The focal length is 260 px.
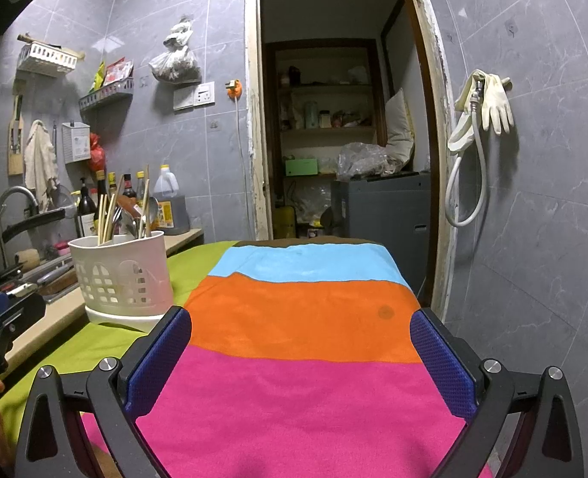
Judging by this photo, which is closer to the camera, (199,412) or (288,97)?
(199,412)

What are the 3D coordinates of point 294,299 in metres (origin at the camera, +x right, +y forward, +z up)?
(0.001, 0.389, -0.091)

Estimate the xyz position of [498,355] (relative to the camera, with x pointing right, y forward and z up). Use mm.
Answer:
(713, 649, -416)

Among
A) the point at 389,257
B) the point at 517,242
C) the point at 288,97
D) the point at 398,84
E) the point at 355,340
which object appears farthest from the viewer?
the point at 288,97

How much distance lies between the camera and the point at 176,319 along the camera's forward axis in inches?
3.69

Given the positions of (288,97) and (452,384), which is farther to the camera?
(288,97)

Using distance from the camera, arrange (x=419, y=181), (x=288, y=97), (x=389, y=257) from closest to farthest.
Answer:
(x=389, y=257), (x=419, y=181), (x=288, y=97)

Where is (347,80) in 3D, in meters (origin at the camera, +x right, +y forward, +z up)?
(0.452, 1.929, 1.354)

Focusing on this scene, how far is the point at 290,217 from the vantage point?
1.954 meters

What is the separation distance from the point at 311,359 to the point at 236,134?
0.818m

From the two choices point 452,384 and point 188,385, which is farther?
point 188,385

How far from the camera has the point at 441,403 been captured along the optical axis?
0.542 feet

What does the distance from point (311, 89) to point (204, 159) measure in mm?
1510

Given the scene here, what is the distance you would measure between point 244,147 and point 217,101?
0.209m

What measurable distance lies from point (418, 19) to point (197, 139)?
3.460 feet

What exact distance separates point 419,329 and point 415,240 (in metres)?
1.345

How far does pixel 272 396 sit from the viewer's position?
206mm

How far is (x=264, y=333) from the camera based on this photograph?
0.309m

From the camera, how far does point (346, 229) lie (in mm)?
1363

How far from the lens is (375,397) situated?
0.191 metres

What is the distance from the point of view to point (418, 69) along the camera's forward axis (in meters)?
1.177

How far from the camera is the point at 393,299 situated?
0.357 metres

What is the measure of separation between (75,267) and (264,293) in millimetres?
316
